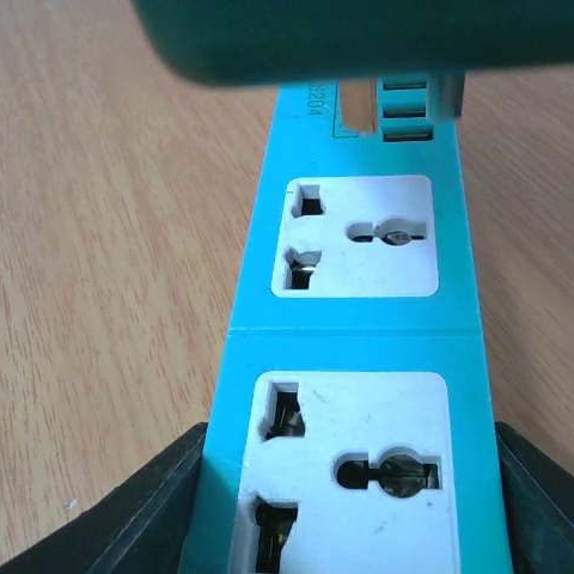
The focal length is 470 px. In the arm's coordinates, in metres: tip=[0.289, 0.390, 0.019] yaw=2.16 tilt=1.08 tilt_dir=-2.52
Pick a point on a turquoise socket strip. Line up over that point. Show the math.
Turquoise socket strip: at (279, 334)
Spot straight below the gripper: (348, 450)
Error right in the picture ~ -0.012 m
Error up in the picture ~ 0.016 m
Picture right, in the arm's axes = (cos(yaw), sin(yaw)) = (cos(2.16), sin(2.16)) = (-0.556, 0.831)
Picture up, in the arm's axes = (-sin(yaw), cos(yaw)) = (-0.831, -0.556)
Move = error right * picture right + error up * picture up = -0.012 * (-0.556, 0.831) + 0.016 * (-0.831, -0.556) = (-0.007, -0.019) m
New position = tip + move = (0.289, 0.390) + (-0.007, -0.019) = (0.282, 0.371) m
Distance to move = sqrt((-0.007)**2 + (-0.019)**2) = 0.02025 m
Lined up to begin with (within 0.02 m)? 0.02025 >= 0.02, so no
